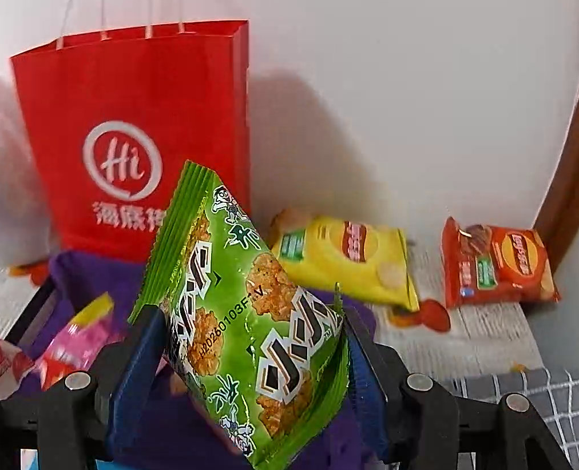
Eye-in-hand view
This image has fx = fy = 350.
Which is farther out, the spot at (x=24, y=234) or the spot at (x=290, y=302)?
The spot at (x=24, y=234)

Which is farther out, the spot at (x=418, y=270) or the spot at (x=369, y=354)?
The spot at (x=418, y=270)

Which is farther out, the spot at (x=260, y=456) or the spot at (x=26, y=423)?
The spot at (x=260, y=456)

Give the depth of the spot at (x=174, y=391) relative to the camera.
About 238 millimetres

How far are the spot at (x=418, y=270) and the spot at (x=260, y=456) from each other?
About 409 millimetres

